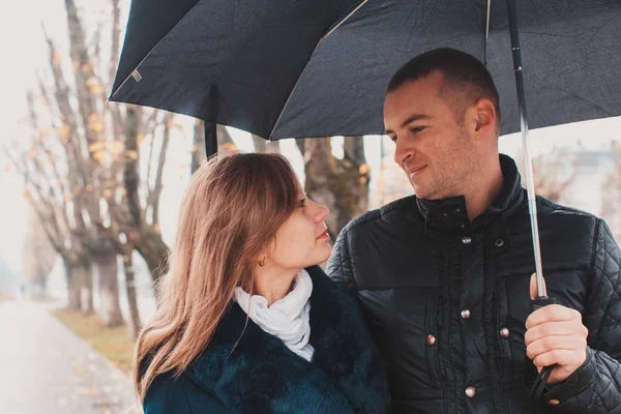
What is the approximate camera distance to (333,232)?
5.04 metres

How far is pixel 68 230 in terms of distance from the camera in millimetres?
26016

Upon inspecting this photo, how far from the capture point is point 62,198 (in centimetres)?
2284

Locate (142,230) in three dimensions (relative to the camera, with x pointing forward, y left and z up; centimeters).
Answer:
(975, 234, -32)

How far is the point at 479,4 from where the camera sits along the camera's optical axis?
305cm

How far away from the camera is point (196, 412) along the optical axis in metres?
2.48

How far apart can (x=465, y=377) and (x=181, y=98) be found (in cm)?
158

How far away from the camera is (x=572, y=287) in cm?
258

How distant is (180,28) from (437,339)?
4.99 ft

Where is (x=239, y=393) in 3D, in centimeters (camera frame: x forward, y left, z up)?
(249, 25, -66)

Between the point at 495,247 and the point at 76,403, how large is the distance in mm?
10220

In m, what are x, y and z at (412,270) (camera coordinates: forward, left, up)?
(2.84, -0.41, -0.26)

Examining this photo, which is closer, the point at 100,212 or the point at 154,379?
the point at 154,379

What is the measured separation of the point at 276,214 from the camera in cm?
274

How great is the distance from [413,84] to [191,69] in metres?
0.92

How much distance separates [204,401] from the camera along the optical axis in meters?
2.51

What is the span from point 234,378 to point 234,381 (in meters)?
0.01

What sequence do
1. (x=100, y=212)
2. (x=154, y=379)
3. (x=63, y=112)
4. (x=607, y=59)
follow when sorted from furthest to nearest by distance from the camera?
(x=100, y=212) > (x=63, y=112) > (x=607, y=59) > (x=154, y=379)

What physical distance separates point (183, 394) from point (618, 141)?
17.4 m

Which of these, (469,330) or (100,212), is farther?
(100,212)

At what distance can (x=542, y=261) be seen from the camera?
105 inches

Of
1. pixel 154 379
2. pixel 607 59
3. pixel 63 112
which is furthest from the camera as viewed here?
pixel 63 112

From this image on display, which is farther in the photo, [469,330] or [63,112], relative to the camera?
[63,112]
